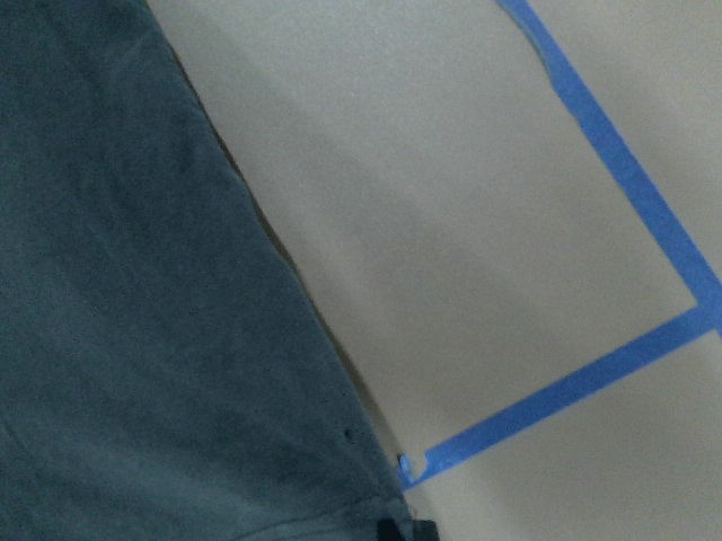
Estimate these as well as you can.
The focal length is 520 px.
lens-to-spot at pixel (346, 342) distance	20.8 centimeters
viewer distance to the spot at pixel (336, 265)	20.9 centimeters
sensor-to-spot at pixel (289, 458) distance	19.2 centimeters
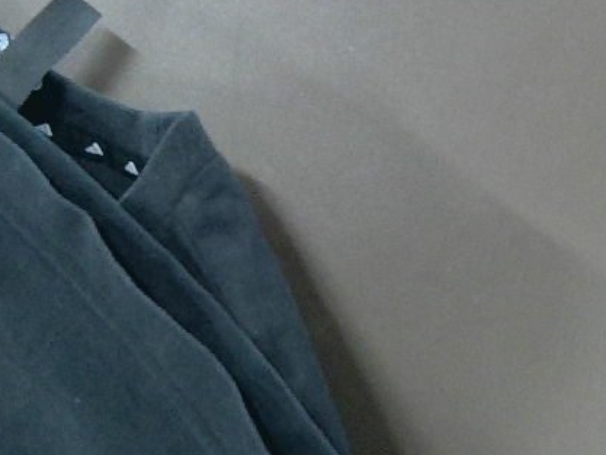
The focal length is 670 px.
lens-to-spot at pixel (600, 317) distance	20.4 centimeters
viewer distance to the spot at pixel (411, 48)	21.3 centimeters
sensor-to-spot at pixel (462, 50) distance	21.0 centimeters
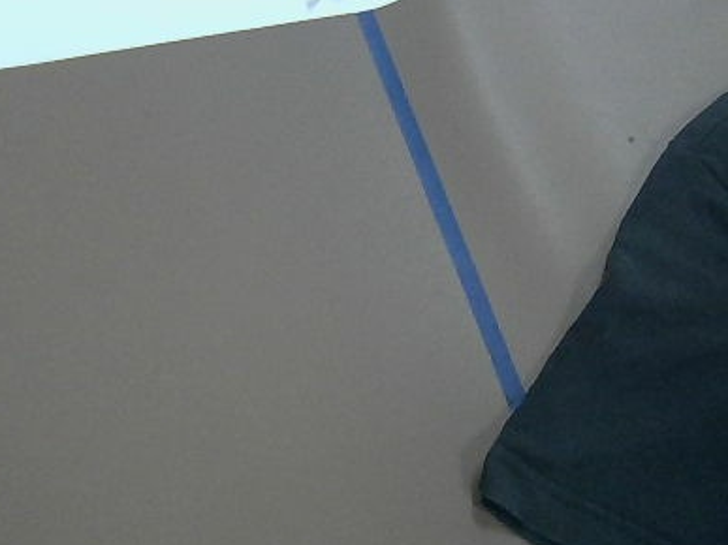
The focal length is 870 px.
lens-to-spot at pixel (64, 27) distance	60.8 centimeters
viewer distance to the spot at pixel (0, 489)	37.2 centimeters
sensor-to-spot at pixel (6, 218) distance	42.6 centimeters
